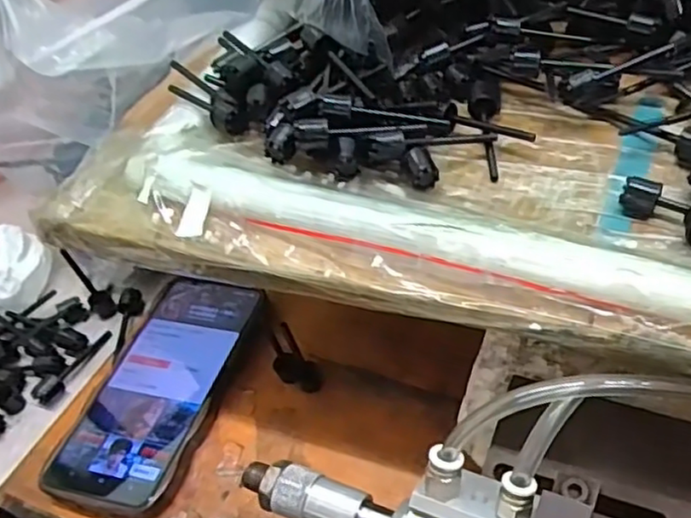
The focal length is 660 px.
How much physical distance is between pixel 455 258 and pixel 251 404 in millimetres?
200

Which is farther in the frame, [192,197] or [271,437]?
[271,437]

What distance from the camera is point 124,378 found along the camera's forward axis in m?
0.442

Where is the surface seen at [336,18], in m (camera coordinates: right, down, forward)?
(-0.003, -0.121, 0.349)

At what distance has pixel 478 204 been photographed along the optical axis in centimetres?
30.7

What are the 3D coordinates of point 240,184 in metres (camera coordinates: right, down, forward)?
(-0.048, -0.035, 0.331)

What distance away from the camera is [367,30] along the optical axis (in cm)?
33.4

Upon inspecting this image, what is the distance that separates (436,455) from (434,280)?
2.86 inches

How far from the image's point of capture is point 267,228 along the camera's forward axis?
12.58 inches

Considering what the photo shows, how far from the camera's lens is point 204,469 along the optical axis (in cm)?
39.7

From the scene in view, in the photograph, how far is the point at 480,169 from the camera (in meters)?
0.327

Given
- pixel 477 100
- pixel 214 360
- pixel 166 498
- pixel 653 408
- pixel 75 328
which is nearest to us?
pixel 653 408

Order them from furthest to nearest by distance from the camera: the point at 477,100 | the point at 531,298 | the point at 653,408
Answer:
the point at 477,100, the point at 653,408, the point at 531,298

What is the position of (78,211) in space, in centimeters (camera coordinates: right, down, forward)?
(-13.2, -2.3, 36.1)

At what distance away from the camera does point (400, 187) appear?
32.0 cm

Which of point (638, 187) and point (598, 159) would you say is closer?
point (638, 187)

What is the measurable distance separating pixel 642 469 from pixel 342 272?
0.568 feet

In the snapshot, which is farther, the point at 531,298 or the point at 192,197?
the point at 192,197

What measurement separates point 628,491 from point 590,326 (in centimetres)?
9.8

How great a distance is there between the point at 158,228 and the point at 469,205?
15.2 cm

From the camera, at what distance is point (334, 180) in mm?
330

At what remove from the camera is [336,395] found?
41.9cm

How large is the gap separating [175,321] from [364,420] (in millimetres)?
148
